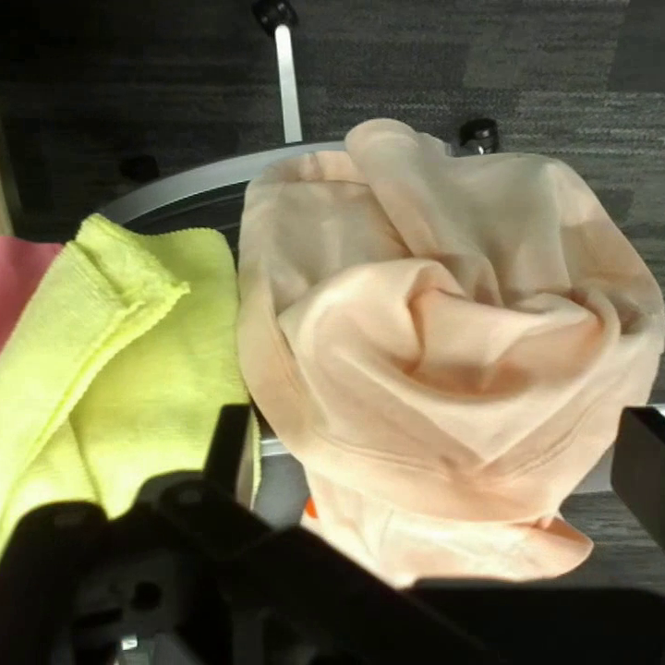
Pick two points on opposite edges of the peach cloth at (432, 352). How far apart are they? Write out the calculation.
Actual size ≈ 16.2 cm
Edge pixels: (239, 350), (659, 355)
Size in pixels = √((659 − 239)² + (355 − 350)²) = 420 px
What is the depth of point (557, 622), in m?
0.09
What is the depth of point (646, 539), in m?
1.88
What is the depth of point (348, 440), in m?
0.24
